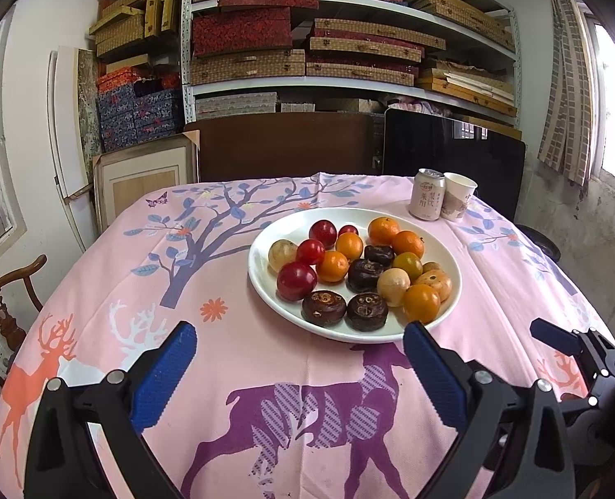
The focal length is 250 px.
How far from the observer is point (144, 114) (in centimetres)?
99.7

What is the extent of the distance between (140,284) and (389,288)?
0.30 m

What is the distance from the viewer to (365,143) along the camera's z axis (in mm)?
1107

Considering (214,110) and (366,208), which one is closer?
(366,208)

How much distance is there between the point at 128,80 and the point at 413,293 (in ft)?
5.23

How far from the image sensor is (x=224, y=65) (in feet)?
2.87

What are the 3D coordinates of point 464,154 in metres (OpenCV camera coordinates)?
(0.802, -0.487, 1.049)

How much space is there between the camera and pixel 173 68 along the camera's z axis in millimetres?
1068

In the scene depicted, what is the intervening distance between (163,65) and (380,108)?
1.45 m

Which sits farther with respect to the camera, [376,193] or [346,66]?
[346,66]

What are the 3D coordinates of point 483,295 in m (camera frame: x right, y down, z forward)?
(0.235, 0.060, 0.275)

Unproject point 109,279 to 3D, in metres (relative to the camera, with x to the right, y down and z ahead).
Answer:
(-0.277, 0.041, 0.274)

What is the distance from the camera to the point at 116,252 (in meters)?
0.33

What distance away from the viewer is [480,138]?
1.01 meters

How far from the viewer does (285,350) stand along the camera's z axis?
220 millimetres

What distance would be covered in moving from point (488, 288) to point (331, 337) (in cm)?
24.8

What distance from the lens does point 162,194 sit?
0.55m

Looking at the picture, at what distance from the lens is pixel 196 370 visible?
19.5 centimetres

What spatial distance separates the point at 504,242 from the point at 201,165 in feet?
3.86

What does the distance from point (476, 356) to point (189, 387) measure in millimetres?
278

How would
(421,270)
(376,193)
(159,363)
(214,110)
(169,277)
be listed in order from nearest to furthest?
(159,363) → (421,270) → (169,277) → (376,193) → (214,110)

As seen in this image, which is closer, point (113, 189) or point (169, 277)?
point (169, 277)

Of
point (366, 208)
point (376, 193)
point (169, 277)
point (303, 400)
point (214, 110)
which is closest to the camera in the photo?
point (303, 400)
